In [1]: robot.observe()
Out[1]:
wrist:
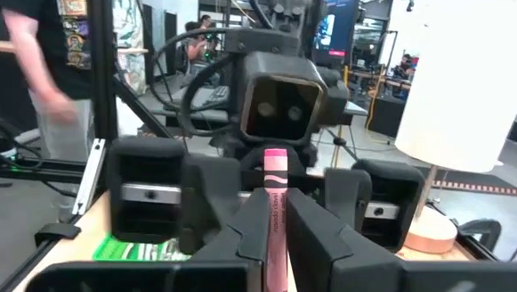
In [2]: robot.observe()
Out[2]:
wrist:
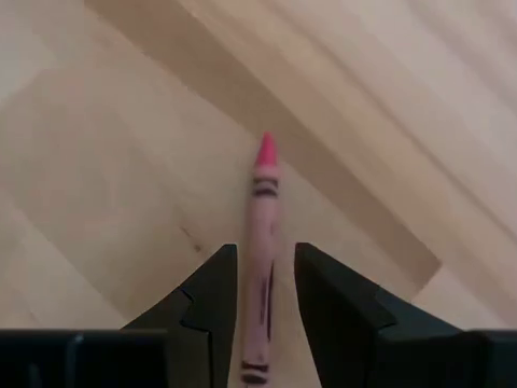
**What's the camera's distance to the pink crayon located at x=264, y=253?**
11.9 centimetres.

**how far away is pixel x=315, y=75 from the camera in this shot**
13.1 centimetres.

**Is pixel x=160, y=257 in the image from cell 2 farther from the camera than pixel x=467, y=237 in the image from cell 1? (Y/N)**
N.

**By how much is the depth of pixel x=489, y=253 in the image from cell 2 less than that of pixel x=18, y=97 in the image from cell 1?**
233.1 centimetres.

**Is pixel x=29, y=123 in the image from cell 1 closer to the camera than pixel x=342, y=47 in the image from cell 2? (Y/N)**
N.

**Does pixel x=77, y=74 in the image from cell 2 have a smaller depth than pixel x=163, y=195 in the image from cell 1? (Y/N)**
Y.

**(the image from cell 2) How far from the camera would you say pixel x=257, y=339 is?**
11.5 centimetres.

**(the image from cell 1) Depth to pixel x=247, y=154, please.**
18.4 centimetres.

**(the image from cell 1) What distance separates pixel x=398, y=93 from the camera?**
444.0 centimetres.

